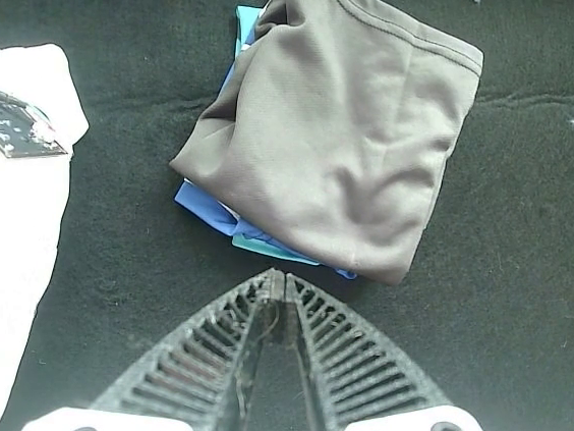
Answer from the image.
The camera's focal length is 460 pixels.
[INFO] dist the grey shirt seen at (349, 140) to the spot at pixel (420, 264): 13.0 cm
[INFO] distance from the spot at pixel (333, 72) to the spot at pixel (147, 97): 12.7 cm
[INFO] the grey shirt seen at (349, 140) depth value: 29.9 cm
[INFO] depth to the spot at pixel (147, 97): 31.7 cm
